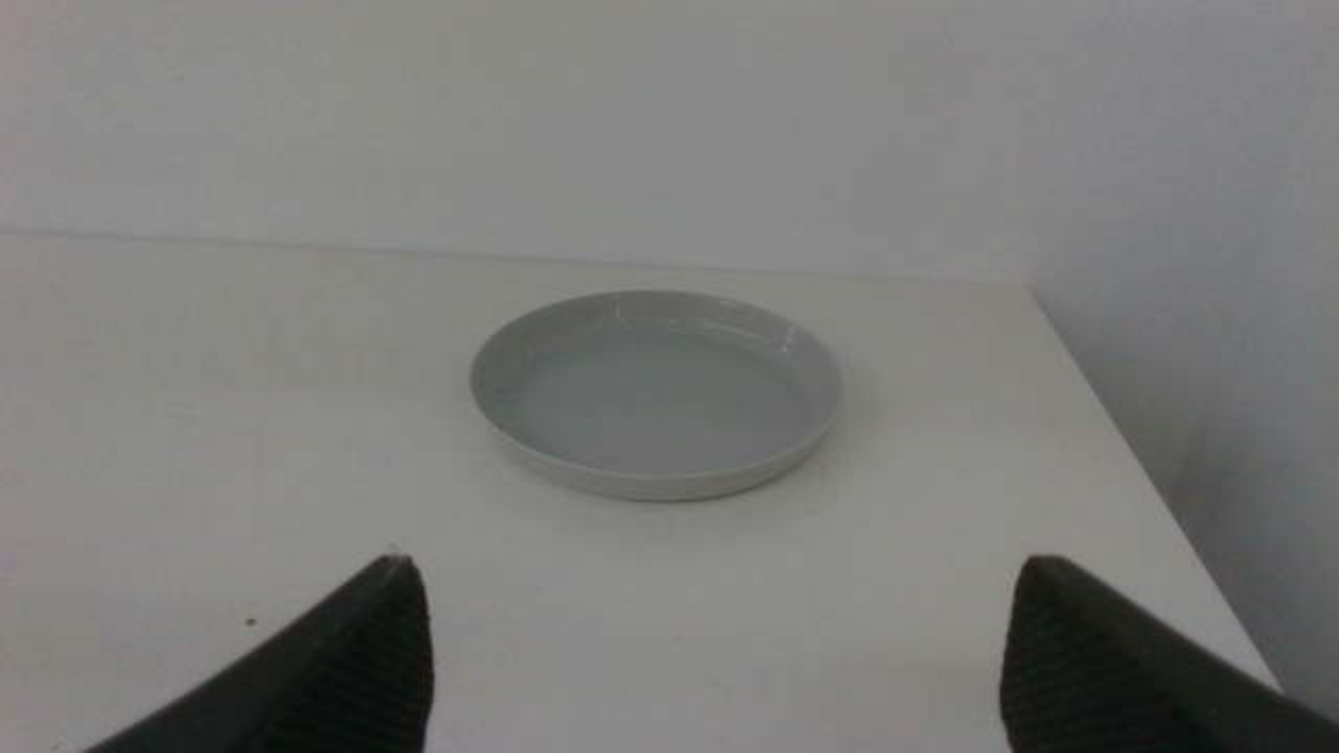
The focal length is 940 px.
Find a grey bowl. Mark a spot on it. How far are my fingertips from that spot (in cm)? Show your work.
Where the fingertips would meet: pixel (714, 636), depth ≈ 11.9 cm
Grey bowl: pixel (657, 394), depth ≈ 47.8 cm
Forward = object depth - fingertip depth = 47.8 - 11.9 = 35.9 cm
Right of the fingertips ≈ -0.6 cm
Down from the fingertips ≈ -2.6 cm
Distance = sqrt(forward^2 + right^2 + down^2) = sqrt(35.9^2 + (-0.6)^2 + (-2.6)^2) = 36.0 cm
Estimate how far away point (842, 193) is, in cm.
59.9
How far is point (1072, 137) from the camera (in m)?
0.576
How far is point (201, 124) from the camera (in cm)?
60.0
